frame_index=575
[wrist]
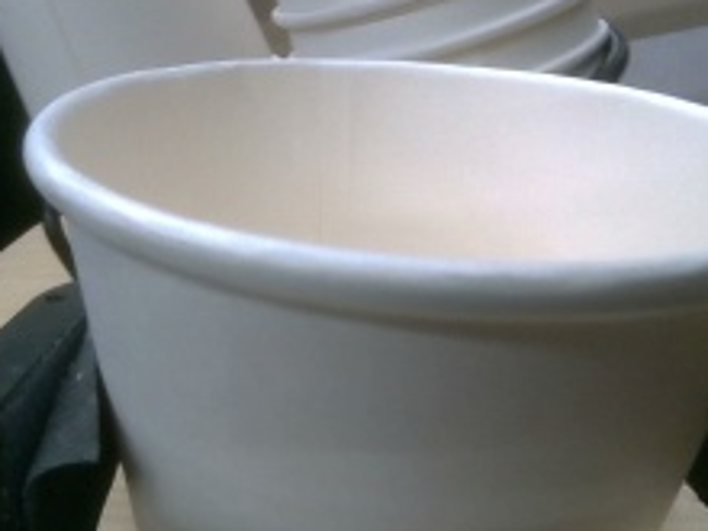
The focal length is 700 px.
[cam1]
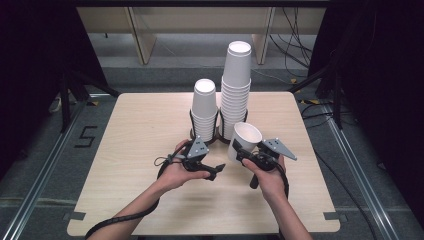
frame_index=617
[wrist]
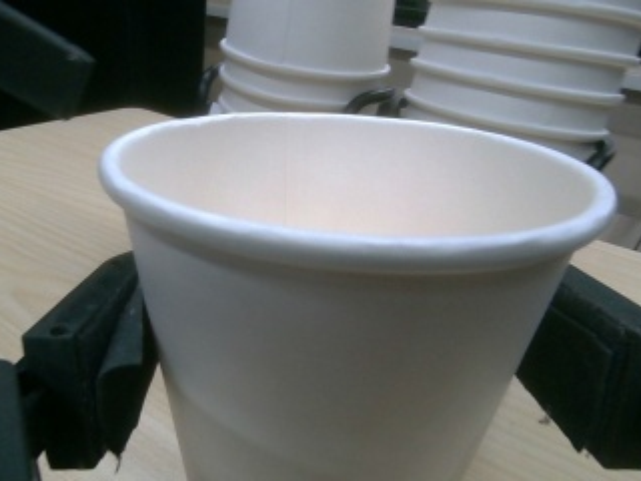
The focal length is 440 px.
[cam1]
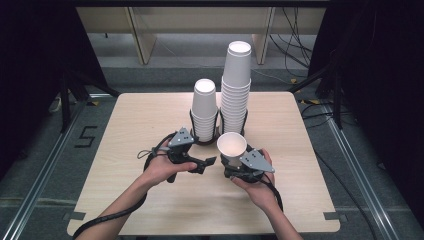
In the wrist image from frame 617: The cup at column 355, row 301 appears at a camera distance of 45 mm.
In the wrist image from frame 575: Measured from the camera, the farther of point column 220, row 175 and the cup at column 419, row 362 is point column 220, row 175.
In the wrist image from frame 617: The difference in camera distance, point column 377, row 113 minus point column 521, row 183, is 129 mm.
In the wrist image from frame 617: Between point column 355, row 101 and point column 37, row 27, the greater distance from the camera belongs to point column 355, row 101.
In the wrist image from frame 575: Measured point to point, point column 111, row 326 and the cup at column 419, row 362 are 29 mm apart.
